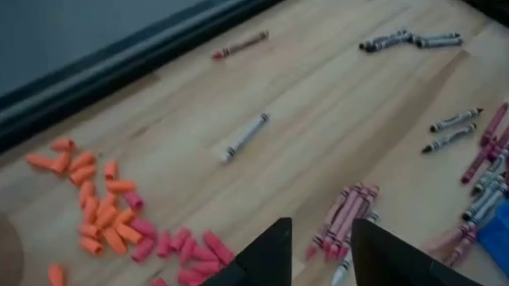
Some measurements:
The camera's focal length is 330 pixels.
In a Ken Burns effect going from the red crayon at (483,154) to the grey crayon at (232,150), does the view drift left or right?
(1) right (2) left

2

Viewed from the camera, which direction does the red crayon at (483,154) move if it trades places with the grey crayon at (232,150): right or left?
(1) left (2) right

1

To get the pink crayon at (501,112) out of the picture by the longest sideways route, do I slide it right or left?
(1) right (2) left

2

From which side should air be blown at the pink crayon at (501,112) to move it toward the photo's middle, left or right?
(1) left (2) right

2

